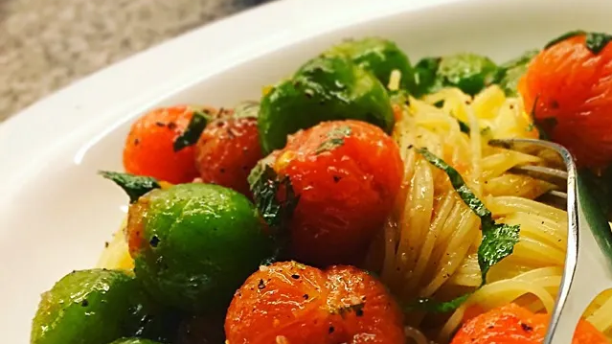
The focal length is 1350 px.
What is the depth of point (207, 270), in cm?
23.1
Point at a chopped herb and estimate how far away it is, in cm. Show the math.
Pixel: (490, 227)
Edge pixels: (426, 149), (505, 257)
Size in pixels = sqrt((505 - 426)^2 + (257 - 149)^2) = 134 px
True size: about 2.4 cm
Depth = focal length * true size / size in pixels = 1350 * 2.4 / 134 = 24.2 cm
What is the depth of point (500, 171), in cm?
26.5
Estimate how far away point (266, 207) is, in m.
0.235
